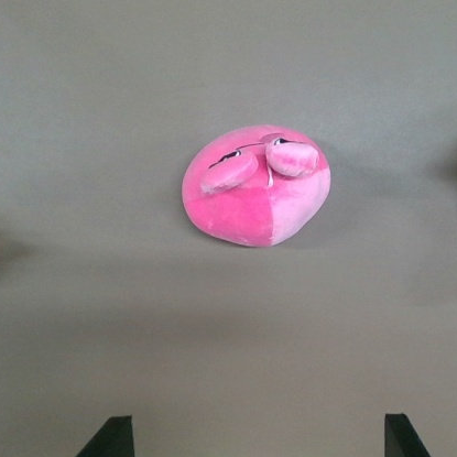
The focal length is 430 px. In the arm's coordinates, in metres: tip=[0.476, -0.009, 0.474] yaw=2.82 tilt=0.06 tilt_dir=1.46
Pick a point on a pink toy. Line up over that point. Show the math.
Pink toy: pixel (254, 186)
Spot straight below the gripper: (273, 251)
Gap right in the image ≈ -0.017 m
Gap up in the image ≈ 0.093 m
Image right, in the arm's axes = (cos(yaw), sin(yaw)) = (cos(2.82), sin(2.82)) = (-0.949, 0.316)
Image up, in the arm's axes = (-sin(yaw), cos(yaw)) = (-0.316, -0.949)
Move = gap right × image right + gap up × image up = -0.017 × (-0.949, 0.316) + 0.093 × (-0.316, -0.949) = (-0.013, -0.094) m
Target = tip + move = (0.476, -0.009) + (-0.013, -0.094) = (0.463, -0.103) m
Distance to move = √((-0.013)² + (-0.094)²) = 0.095 m
Lined up before moving (within 0.02 m)? 0.095 ≥ 0.02, so no
